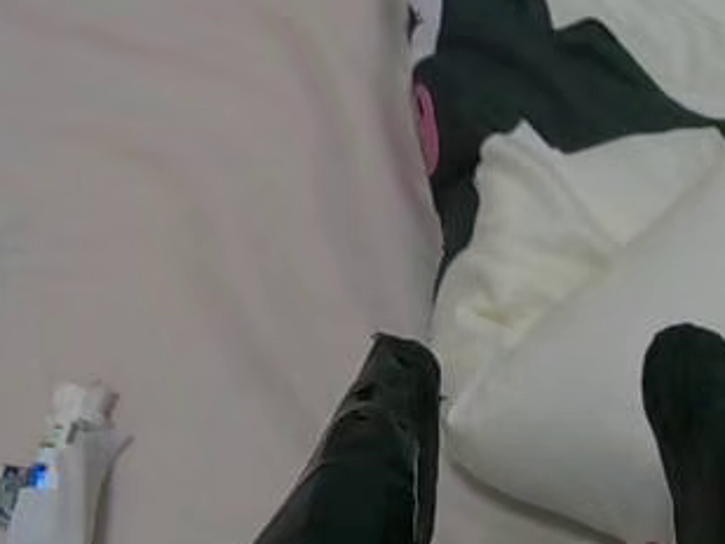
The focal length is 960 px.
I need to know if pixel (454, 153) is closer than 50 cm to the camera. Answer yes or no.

yes

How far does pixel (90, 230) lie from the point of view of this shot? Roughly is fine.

It's 28 cm away.

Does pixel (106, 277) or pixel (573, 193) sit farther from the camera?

Pixel (106, 277) is more distant.

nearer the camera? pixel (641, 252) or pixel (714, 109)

Going with pixel (641, 252).

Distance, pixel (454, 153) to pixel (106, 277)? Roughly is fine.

About 10 cm, straight-line.

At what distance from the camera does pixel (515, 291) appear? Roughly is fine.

Pixel (515, 291) sits about 21 cm away.

